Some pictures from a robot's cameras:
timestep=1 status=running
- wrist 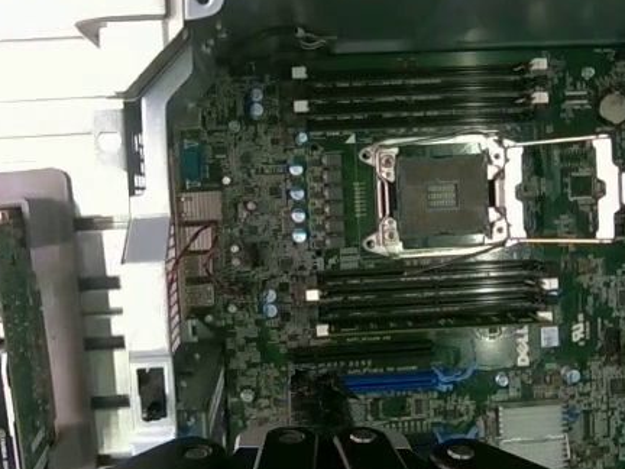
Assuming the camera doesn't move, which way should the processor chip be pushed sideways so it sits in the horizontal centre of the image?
left

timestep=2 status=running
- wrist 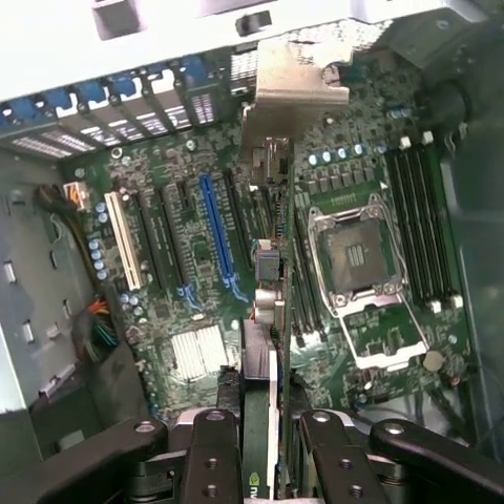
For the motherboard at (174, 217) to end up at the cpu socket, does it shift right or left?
right

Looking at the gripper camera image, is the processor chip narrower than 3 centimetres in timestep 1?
no

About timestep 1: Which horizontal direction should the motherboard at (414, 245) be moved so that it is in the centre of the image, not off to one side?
left

